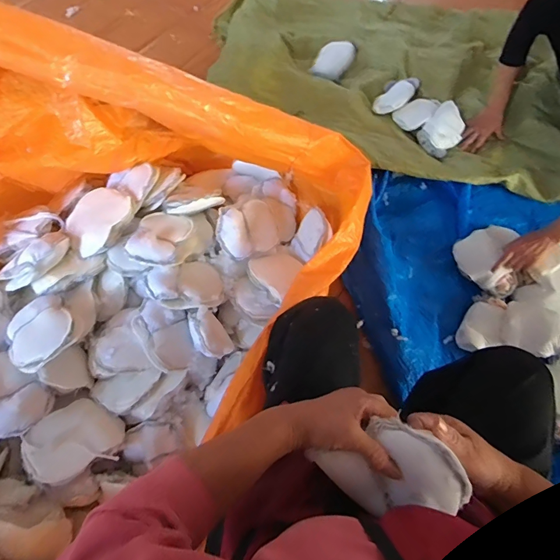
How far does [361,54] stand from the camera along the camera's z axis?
1.390 m

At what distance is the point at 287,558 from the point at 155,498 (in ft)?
0.447

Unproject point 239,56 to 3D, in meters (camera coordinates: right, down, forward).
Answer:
(-0.143, -0.790, 1.359)

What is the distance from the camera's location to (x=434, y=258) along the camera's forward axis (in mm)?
1104

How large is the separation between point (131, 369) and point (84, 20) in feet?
4.893

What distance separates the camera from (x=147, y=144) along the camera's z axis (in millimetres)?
978

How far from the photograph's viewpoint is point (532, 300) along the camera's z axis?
1.004 m

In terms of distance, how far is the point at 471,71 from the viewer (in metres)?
1.325

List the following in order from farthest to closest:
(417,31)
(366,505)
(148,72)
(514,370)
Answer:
(417,31) → (148,72) → (514,370) → (366,505)

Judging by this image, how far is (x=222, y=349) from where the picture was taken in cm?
91.1

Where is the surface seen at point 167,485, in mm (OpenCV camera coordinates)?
(-104, 189, 354)

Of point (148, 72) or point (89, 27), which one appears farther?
point (89, 27)

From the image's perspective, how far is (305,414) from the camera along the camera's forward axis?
0.411m

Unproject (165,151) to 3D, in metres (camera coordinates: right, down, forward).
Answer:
(-0.298, -0.336, 1.004)

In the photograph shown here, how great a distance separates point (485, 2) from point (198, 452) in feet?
7.419

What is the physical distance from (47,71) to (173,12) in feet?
3.754

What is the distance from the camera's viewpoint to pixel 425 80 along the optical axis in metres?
1.327

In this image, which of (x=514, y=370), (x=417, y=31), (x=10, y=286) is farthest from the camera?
(x=417, y=31)

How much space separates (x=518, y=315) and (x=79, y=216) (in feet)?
3.555

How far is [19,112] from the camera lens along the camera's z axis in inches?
30.21

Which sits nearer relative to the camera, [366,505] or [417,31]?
[366,505]

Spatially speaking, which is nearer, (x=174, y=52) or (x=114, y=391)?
(x=114, y=391)

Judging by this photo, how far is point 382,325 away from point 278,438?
60.9 cm
